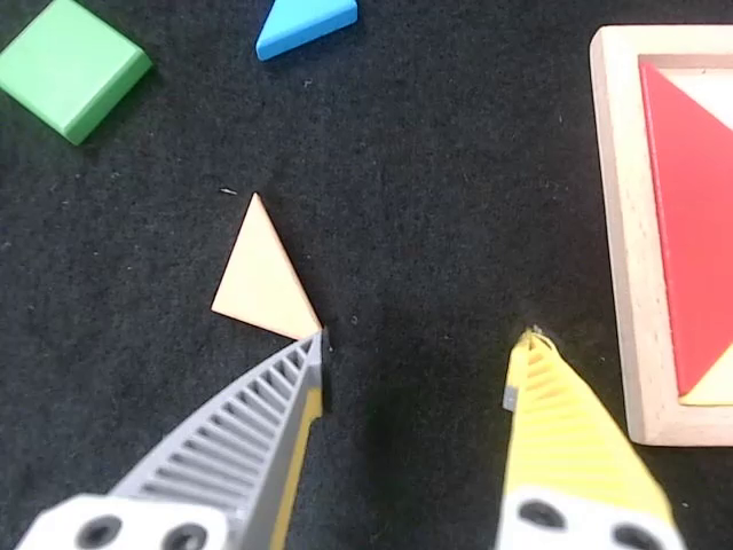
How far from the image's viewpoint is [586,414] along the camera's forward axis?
0.096 m

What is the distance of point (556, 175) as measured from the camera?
0.504 feet

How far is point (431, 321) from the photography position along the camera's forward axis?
146 mm

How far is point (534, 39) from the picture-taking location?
6.40 inches

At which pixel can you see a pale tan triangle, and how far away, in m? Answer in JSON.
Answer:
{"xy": [263, 281], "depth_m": 0.141}

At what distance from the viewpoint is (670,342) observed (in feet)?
0.451

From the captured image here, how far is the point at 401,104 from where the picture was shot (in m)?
0.159

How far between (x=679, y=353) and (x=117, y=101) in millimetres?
175

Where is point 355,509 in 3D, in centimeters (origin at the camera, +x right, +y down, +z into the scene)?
(0.0, 6.3, 13.6)

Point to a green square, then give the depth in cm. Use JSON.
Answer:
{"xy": [71, 67], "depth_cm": 15.5}

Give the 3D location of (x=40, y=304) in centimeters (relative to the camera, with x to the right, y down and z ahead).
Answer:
(-9.0, 1.0, 15.0)

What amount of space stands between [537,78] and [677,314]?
0.079 metres

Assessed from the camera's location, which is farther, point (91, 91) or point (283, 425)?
point (91, 91)

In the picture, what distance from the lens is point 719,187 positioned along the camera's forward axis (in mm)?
144

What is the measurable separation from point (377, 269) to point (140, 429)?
78mm

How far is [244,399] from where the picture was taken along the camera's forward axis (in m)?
0.104

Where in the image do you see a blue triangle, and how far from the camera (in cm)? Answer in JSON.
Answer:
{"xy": [306, 23], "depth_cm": 16.0}

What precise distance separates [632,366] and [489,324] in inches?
1.49

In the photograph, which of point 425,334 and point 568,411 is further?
point 425,334

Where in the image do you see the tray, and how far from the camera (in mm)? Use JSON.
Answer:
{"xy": [624, 229], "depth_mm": 144}

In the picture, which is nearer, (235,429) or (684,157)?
(235,429)
